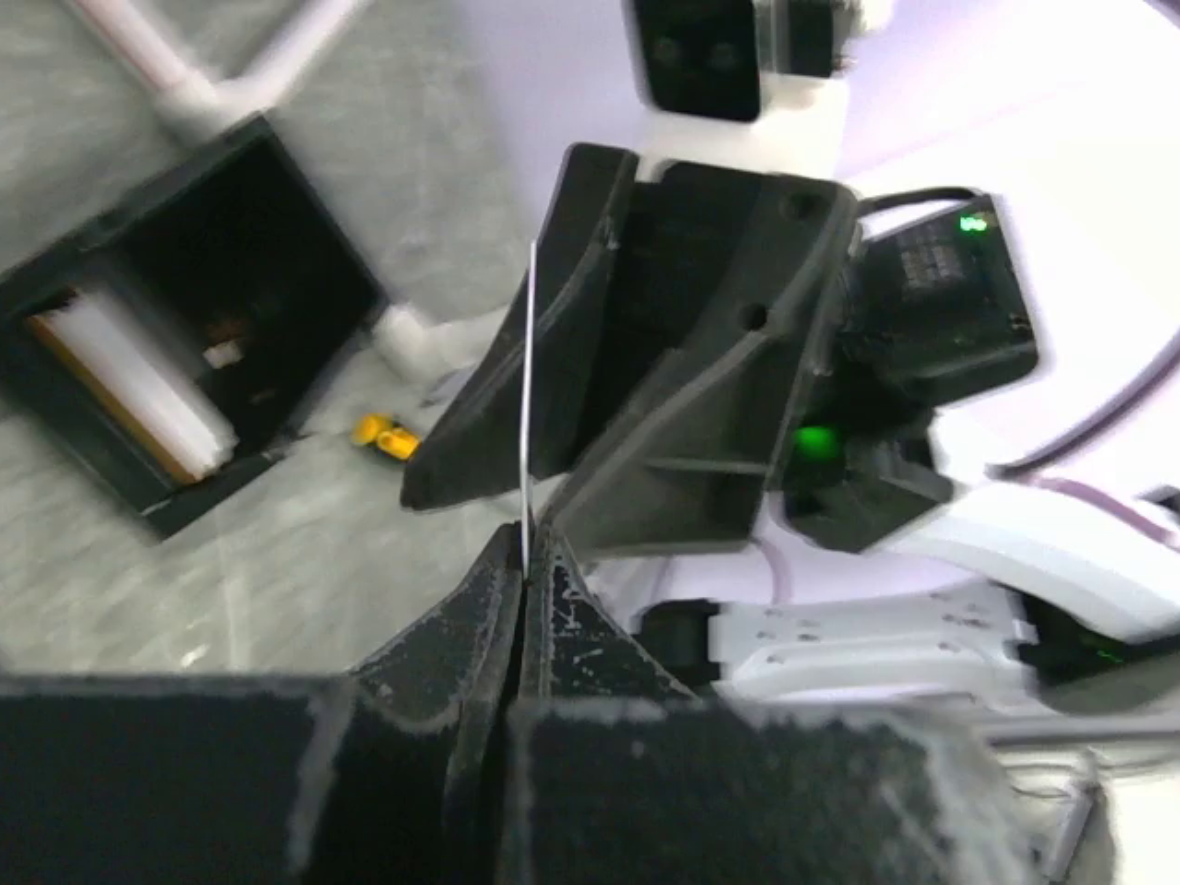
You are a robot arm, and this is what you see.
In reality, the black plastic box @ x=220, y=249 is 12.3 cm wide.
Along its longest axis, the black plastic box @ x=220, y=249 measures 17.6 cm.
